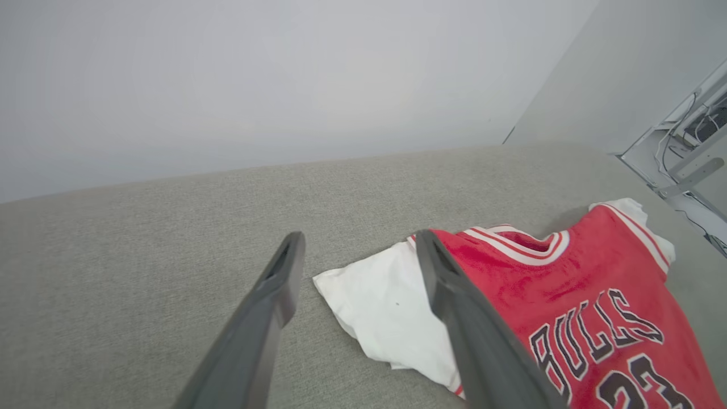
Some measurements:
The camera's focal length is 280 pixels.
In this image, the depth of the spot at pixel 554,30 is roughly 48.4 cm.
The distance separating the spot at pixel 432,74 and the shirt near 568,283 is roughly 37.1 cm.
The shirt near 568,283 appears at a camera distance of 29.0 cm.
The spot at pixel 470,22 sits 42.8 cm from the camera.
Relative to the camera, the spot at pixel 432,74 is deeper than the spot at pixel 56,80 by 15.6 cm.
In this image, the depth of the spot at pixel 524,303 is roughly 27.2 cm.
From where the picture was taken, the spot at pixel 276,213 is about 30.9 cm away.
